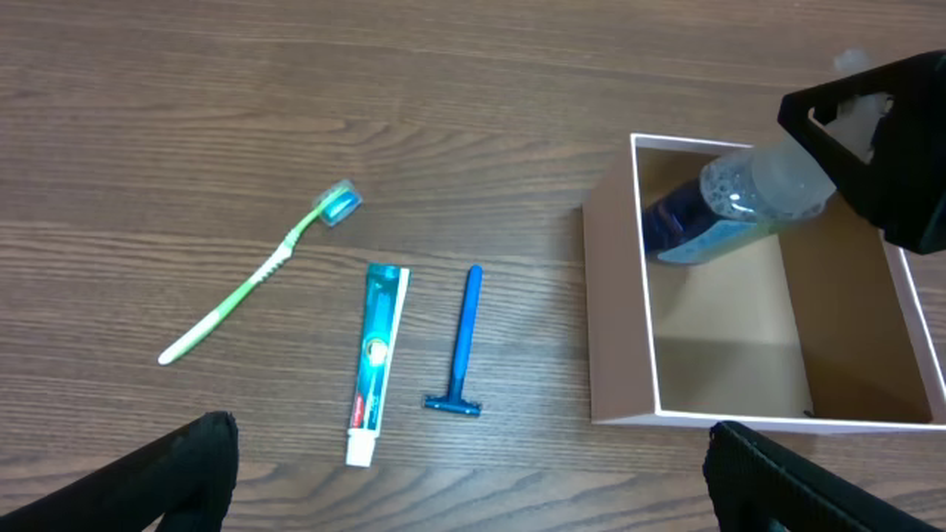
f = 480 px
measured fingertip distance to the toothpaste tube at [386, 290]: 0.277 m
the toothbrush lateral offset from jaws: Left 0.107 m
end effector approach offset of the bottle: 0.179 m
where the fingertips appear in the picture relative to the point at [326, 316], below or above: Below
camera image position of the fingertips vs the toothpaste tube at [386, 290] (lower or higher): Lower
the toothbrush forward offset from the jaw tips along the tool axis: 0.298 m
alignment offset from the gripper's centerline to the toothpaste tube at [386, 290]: Left 0.066 m, then down 0.103 m
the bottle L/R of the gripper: Right
